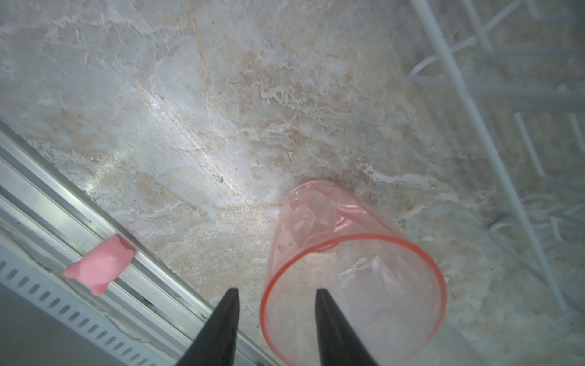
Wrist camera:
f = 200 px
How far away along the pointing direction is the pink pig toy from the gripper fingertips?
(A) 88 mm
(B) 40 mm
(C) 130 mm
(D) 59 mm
D
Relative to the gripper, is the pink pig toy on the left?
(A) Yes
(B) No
A
